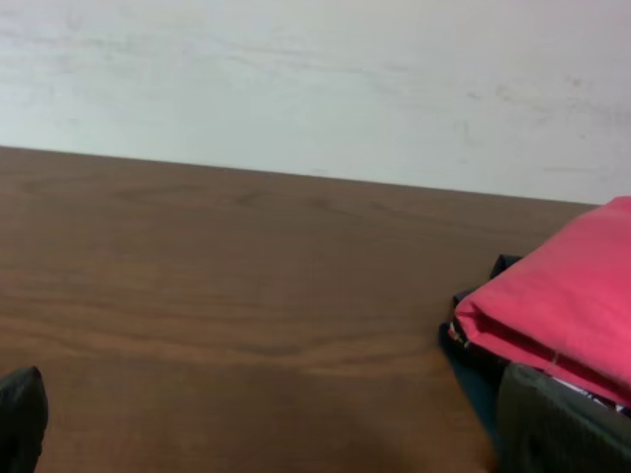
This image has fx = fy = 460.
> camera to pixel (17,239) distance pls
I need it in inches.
15.7 inches
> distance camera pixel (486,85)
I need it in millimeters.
609 millimeters
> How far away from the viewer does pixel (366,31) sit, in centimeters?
55.5 centimeters
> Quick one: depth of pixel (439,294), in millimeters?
440 millimeters
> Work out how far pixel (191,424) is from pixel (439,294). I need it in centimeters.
26.0 centimeters
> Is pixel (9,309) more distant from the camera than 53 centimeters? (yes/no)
No
